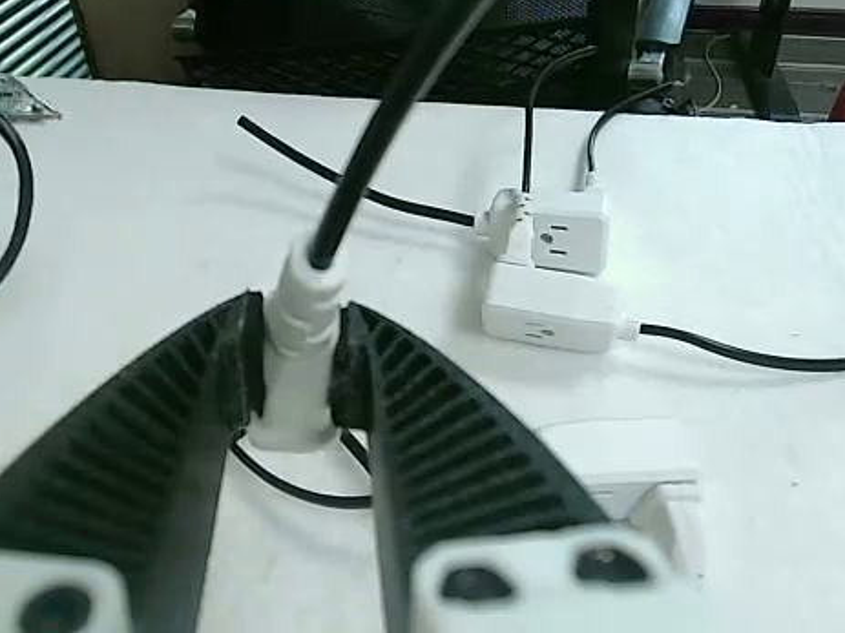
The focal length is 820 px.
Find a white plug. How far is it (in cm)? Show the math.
Pixel: (533, 305)
Opposite edges: (486, 298), (633, 323)
Apparent span = sqrt((633 - 486)^2 + (323 - 298)^2) = 149 px
True span ≈ 5.2 cm
Depth = focal length * true span / apparent span = 820 * 5.2 / 149 = 28.6 cm
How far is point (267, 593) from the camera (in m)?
0.242
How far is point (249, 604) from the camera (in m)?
0.240
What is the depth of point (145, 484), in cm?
9.2
